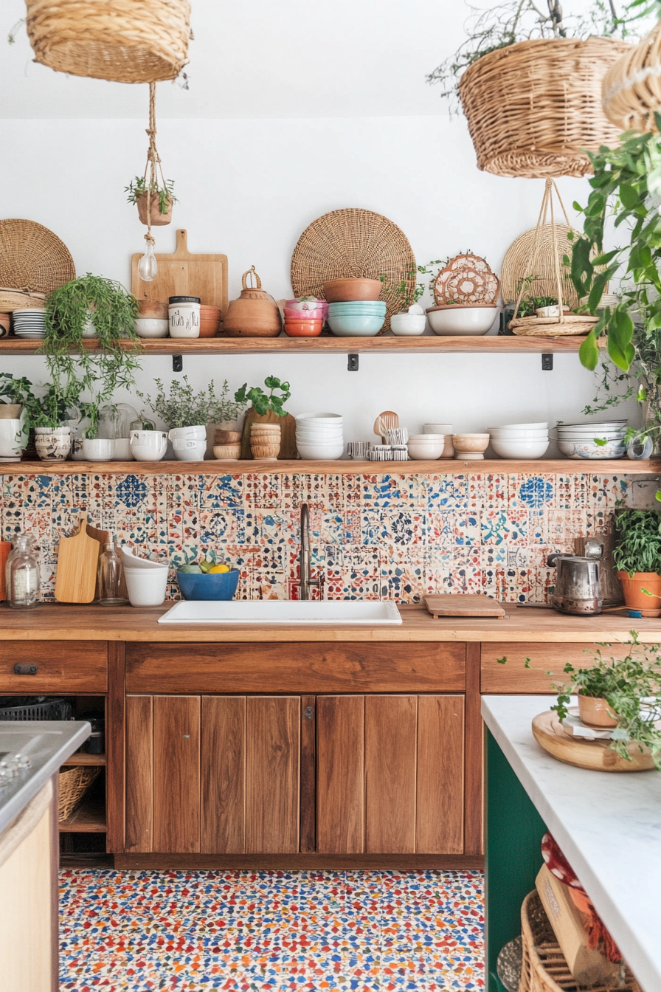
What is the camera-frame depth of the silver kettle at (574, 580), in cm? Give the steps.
Edges: (574, 554), (574, 613)
Physical span parallel to the image plane: about 23.6 cm
Apparent span = 613 - 554 = 59 px
Focal length: about 790 px
Distance from the camera = focal length * physical span / apparent span = 790 * 23.6 / 59 = 316.0 cm
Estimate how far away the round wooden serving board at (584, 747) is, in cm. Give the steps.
Edges: (531, 723), (654, 768)
Physical span parallel to the image plane: about 23.6 cm
Apparent span = sqrt((654 - 531)^2 + (768 - 723)^2) = 131 px
Distance from the camera = focal length * physical span / apparent span = 790 * 23.6 / 131 = 142.3 cm
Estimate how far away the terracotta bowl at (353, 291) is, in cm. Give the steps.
Edges: (323, 290), (382, 288)
Physical span parallel to the image plane: about 23.4 cm
Apparent span = sqrt((382 - 323)^2 + (290 - 288)^2) = 59 px
Distance from the camera = focal length * physical span / apparent span = 790 * 23.4 / 59 = 313.3 cm
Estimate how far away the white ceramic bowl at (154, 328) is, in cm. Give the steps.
Edges: (135, 327), (168, 328)
Physical span parallel to the image plane: about 13.7 cm
Apparent span = sqrt((168 - 135)^2 + (328 - 327)^2) = 33 px
Distance from the camera = focal length * physical span / apparent span = 790 * 13.7 / 33 = 328.0 cm
